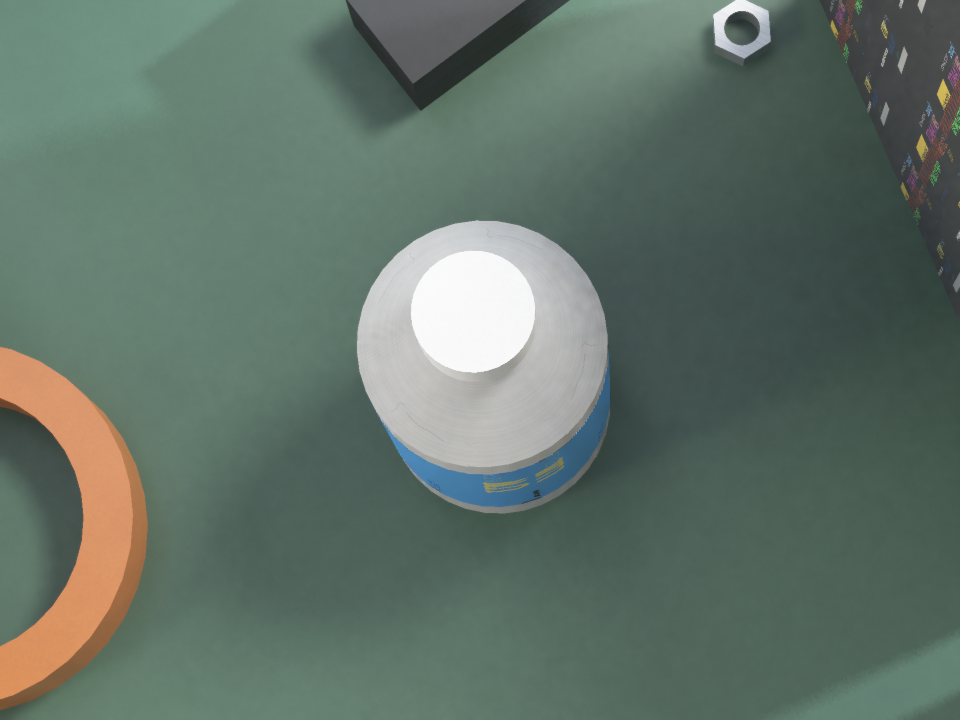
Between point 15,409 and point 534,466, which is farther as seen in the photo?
point 15,409

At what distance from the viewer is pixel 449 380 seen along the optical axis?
2.238 feet

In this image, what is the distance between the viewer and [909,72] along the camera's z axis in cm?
72.8

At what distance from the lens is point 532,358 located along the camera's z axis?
683 mm

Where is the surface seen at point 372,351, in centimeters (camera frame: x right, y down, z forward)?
(-2.7, -0.2, 70.2)

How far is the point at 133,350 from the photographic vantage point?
0.806 metres

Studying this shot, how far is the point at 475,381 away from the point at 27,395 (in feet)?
0.537

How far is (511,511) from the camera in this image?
789 mm

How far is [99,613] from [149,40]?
17.5 cm

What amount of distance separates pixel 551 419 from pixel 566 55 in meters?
0.159

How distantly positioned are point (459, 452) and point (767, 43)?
0.180 meters

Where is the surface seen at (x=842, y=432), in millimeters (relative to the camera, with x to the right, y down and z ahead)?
(104, 21, 790)

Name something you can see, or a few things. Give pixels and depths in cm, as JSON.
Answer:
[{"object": "nut", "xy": [746, 14], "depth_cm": 80.8}]

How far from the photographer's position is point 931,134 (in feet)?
2.399

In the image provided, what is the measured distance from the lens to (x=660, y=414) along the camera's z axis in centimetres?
79.4

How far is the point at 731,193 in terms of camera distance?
0.805 m

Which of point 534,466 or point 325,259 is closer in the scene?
point 534,466

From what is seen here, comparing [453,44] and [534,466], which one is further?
[453,44]
